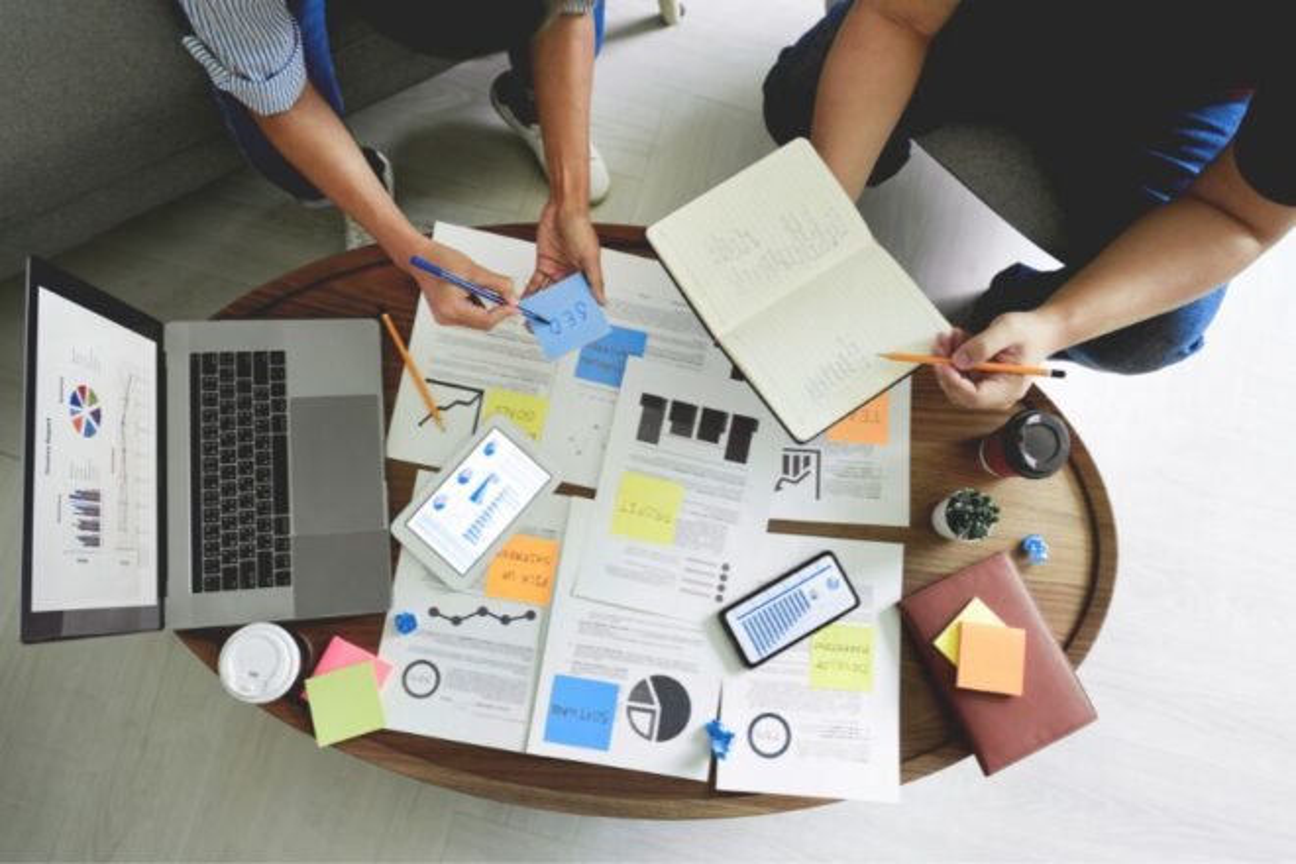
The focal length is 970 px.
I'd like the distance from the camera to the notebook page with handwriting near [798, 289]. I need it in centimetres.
94.0 centimetres.
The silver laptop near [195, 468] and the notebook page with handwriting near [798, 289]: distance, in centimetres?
61.9 centimetres.
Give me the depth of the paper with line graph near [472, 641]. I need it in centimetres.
95.1 centimetres.
